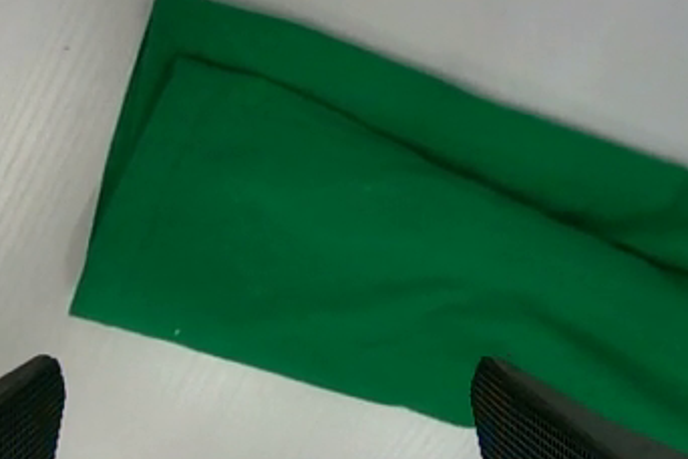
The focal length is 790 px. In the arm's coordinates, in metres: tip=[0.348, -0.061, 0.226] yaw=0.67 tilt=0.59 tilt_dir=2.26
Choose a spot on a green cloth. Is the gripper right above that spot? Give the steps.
Green cloth: at (324, 216)
Spot straight below the gripper: (274, 189)
Gap right in the picture ~ 0.021 m
Gap up in the picture ~ -0.012 m
Picture right, in the arm's axes = (cos(yaw), sin(yaw)) = (cos(0.67), sin(0.67)) = (0.784, 0.621)
Picture up, in the arm's axes = (-sin(yaw), cos(yaw)) = (-0.621, 0.784)
Move = gap right * picture right + gap up * picture up = 0.021 * (0.784, 0.621) + (-0.012) * (-0.621, 0.784) = (0.024, 0.004) m
Goal = tip + move = (0.348, -0.061) + (0.024, 0.004) = (0.372, -0.057) m
Distance to move = sqrt(0.024**2 + 0.004**2) = 0.024 m
Lined up (within 0.02 m)? 0.024 >= 0.02, so no
